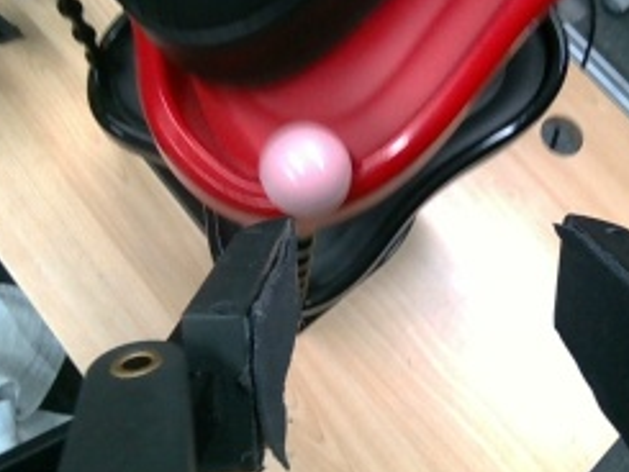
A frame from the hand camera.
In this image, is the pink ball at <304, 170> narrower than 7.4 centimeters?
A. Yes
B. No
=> A
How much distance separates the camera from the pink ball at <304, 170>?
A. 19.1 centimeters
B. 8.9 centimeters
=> A
